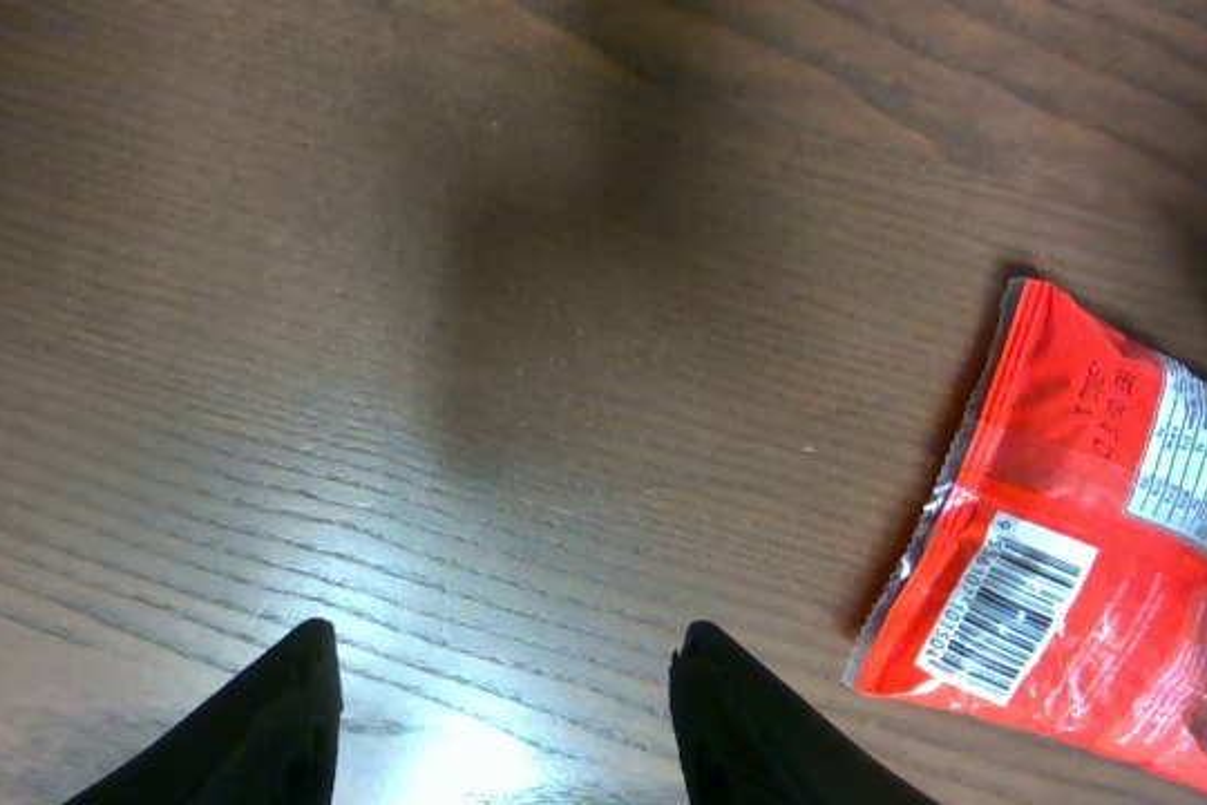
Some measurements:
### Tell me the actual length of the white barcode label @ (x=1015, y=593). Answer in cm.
Roughly 4.5 cm at its longest.

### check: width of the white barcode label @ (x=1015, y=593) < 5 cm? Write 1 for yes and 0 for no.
1

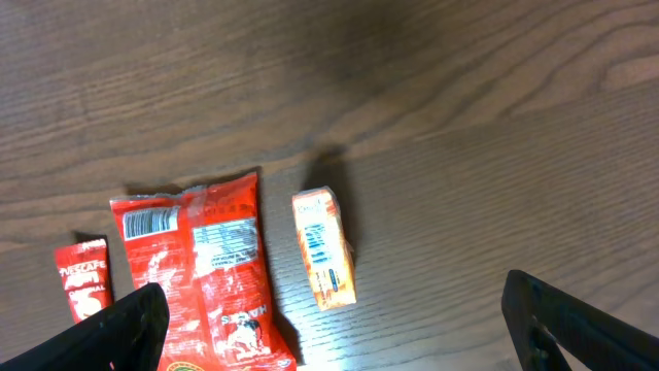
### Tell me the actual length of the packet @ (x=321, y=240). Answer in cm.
Roughly 7.6 cm at its longest.

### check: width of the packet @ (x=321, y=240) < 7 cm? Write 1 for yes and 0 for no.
1

